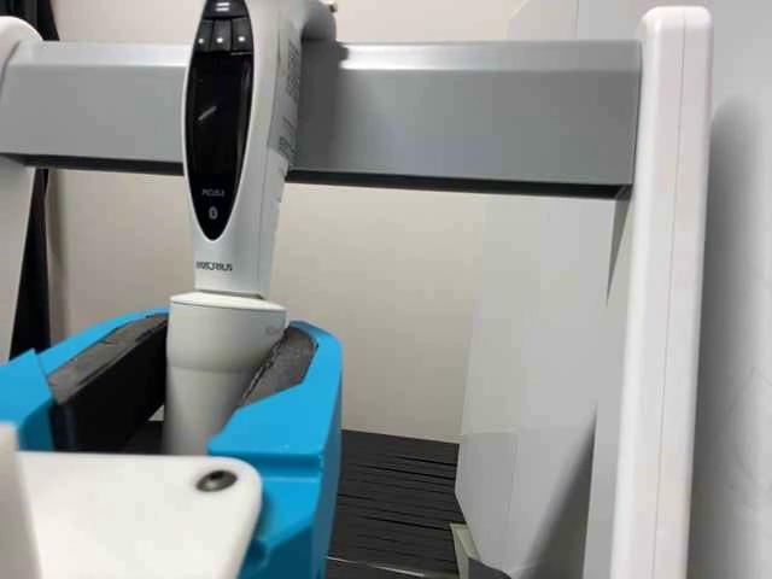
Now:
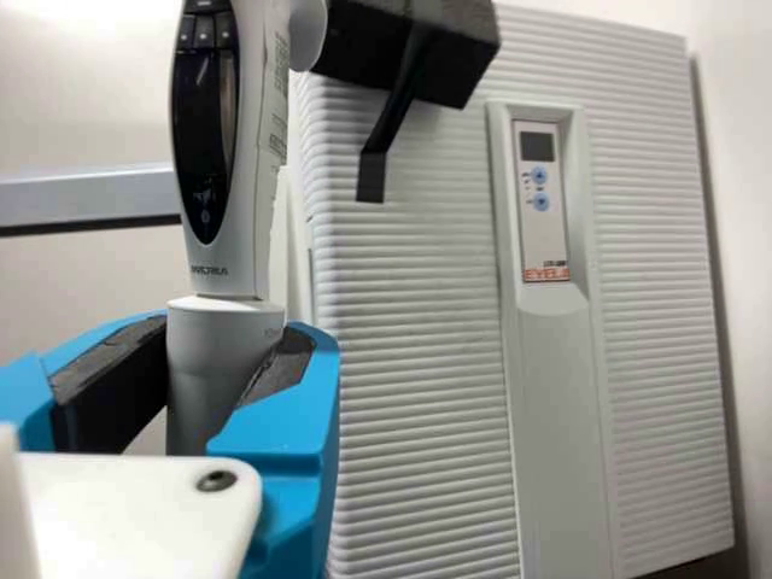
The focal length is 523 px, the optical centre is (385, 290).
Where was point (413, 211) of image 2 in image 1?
out of view
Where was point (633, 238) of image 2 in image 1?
out of view
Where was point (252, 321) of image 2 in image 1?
moved
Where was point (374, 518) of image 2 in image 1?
out of view
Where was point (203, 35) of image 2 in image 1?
moved
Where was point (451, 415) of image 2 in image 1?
out of view
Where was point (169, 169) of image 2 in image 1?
[490, 72]
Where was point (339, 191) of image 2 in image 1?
out of view
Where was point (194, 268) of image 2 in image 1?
moved
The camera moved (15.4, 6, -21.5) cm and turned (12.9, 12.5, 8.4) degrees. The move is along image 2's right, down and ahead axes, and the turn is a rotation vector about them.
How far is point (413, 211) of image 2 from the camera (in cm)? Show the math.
Match in image 1: out of view, so can't triangulate
Depth ≈ 35.5 cm
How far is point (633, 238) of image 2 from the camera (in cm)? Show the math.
Match in image 1: out of view, so can't triangulate
Depth ≈ 41.3 cm
